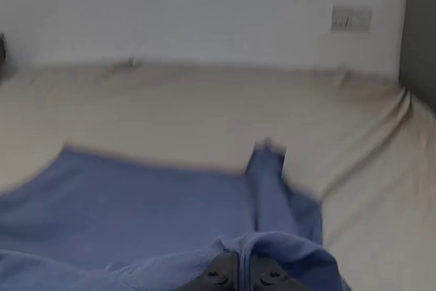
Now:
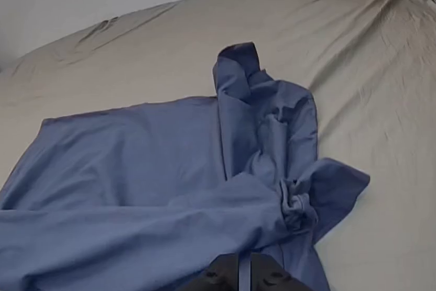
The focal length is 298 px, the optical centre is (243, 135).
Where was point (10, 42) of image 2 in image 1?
[32, 47]
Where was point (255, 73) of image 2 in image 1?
[280, 173]
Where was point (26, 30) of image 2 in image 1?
[53, 41]
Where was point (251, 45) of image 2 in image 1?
[283, 152]
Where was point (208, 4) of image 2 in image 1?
[235, 77]
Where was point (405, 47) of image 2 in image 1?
[408, 169]
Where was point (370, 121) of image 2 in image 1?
[369, 238]
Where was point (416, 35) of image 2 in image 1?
[420, 159]
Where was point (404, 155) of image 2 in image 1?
[392, 273]
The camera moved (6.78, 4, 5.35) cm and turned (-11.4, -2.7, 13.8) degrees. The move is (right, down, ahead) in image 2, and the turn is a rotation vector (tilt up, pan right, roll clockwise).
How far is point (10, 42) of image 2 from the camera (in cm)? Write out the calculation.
Match in image 1: (32, 47)
Lens distortion: too large to triangulate
Depth: about 135.1 cm
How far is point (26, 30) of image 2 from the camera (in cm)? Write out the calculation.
Match in image 1: (53, 41)
Lens distortion: too large to triangulate
Depth: about 131.2 cm
